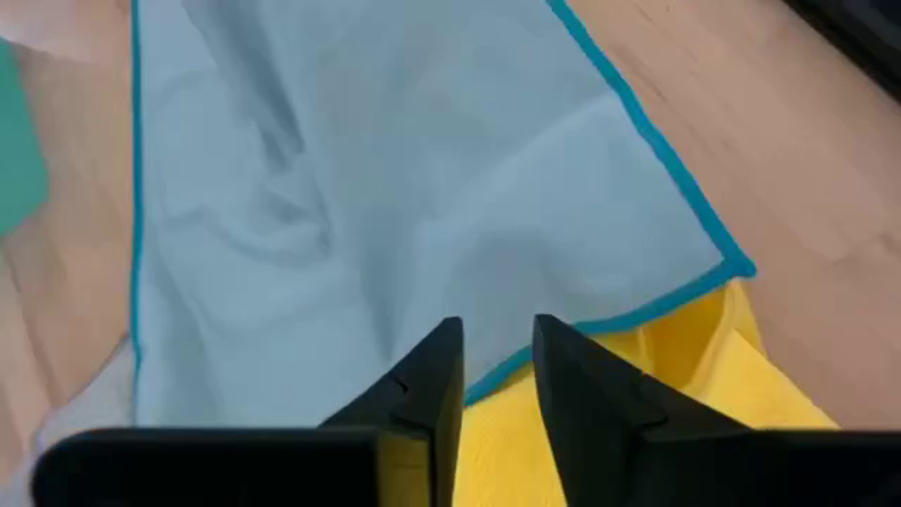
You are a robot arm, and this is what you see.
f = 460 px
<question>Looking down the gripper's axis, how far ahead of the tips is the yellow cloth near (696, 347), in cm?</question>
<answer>5.8 centimeters</answer>
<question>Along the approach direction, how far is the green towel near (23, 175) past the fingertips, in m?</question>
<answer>0.260 meters</answer>
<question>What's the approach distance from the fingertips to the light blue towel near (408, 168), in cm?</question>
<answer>14.1 centimeters</answer>
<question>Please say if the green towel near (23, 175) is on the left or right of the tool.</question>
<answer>left</answer>
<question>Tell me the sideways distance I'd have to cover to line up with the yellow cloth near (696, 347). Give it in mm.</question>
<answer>right: 85 millimeters</answer>
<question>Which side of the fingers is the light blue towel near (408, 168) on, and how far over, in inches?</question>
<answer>left: 1.3 inches</answer>
